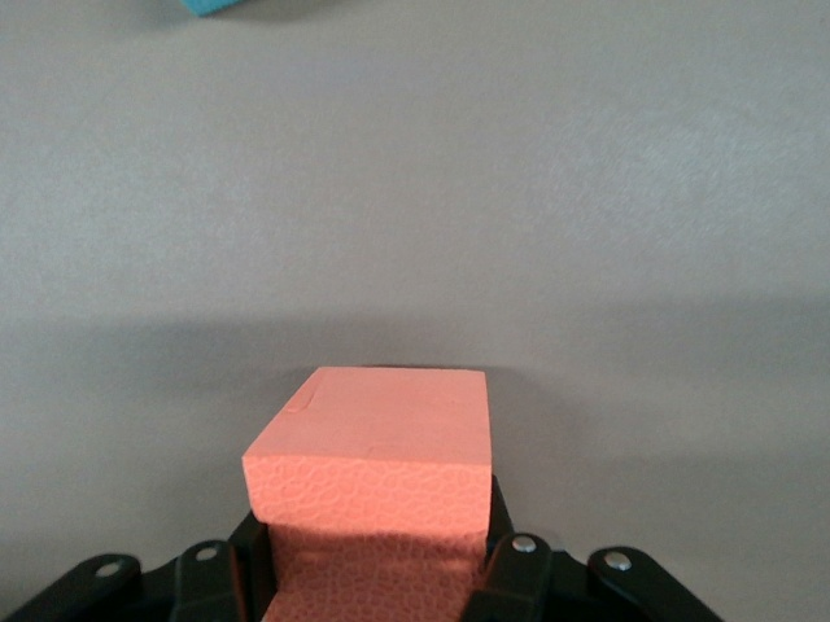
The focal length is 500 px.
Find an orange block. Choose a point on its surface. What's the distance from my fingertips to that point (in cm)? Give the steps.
Where the fingertips would meet: at (385, 495), depth: about 16.4 cm
Orange block: at (367, 473), depth: about 11.8 cm
Forward = object depth - fingertip depth = 11.8 - 16.4 = -4.6 cm
Right of the fingertips: about -0.1 cm
Down from the fingertips: about -2.2 cm
Distance = sqrt(forward^2 + right^2 + down^2) = sqrt((-4.6)^2 + (-0.1)^2 + (-2.2)^2) = 5.1 cm
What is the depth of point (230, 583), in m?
0.10
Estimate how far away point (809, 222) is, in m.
0.18
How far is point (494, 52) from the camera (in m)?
0.18
